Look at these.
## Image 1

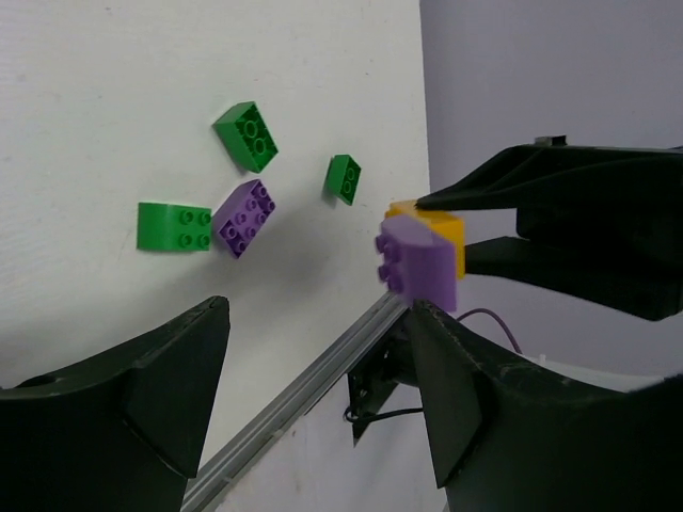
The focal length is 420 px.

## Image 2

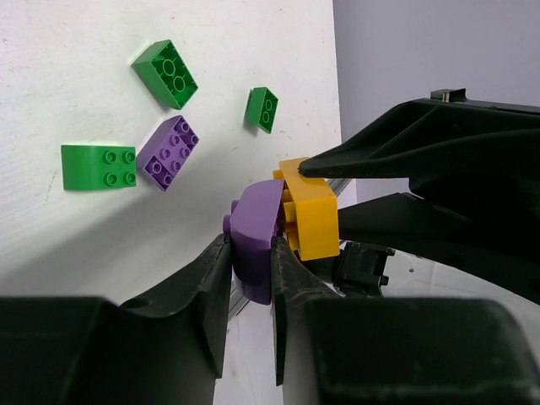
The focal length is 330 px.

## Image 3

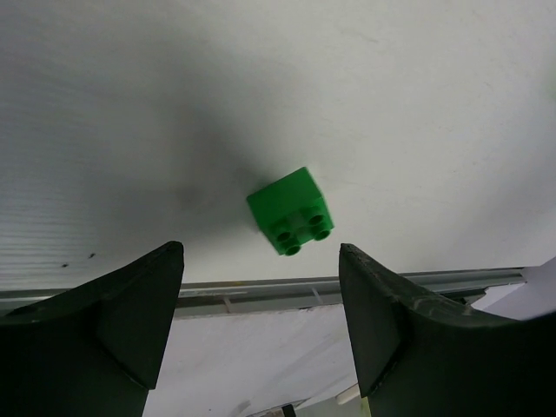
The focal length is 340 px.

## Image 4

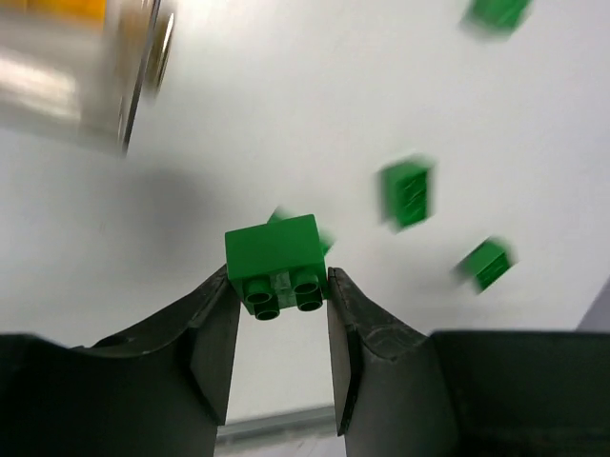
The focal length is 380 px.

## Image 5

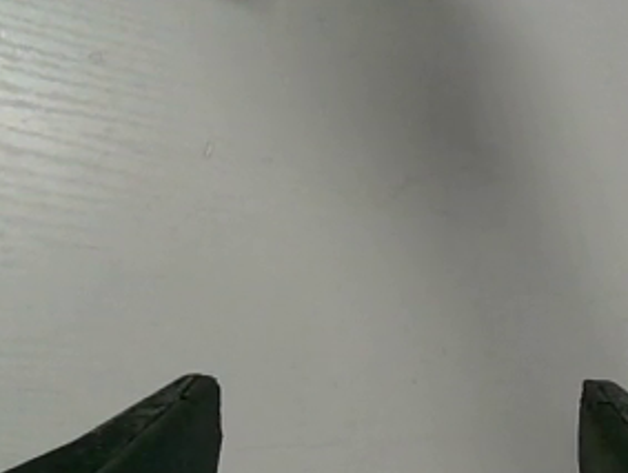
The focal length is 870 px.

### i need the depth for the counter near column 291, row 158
35 cm

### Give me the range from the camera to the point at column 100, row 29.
31 cm

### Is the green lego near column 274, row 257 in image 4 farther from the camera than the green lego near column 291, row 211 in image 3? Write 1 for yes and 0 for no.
0

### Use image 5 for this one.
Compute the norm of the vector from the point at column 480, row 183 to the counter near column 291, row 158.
11 cm

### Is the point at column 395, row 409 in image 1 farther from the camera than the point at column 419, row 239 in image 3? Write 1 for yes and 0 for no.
1

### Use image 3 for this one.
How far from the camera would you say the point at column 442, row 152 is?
19 cm

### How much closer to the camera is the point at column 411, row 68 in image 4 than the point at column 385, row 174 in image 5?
12 cm

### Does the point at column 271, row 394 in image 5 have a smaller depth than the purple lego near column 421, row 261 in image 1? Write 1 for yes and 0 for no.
0

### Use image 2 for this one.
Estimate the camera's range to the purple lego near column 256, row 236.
13 cm

